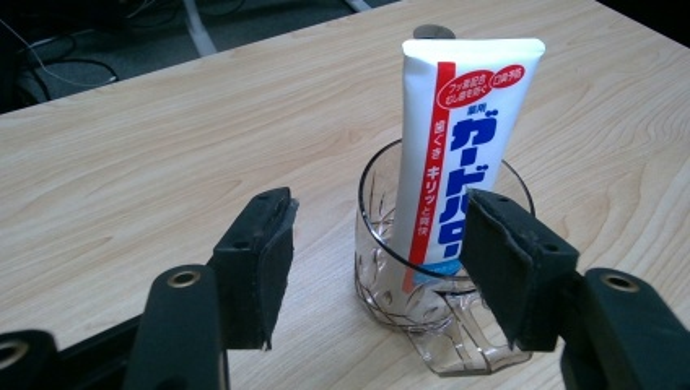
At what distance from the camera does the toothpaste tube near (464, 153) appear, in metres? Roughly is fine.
Roughly 0.15 m.
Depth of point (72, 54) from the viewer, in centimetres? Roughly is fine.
Point (72, 54) sits about 137 cm away.
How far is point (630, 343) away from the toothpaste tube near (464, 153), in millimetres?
I get 105 mm.
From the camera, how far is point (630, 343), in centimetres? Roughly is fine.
It's roughly 5 cm from the lens.
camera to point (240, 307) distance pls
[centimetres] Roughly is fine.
The depth is 7 cm.
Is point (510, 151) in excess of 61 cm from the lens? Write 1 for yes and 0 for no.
0
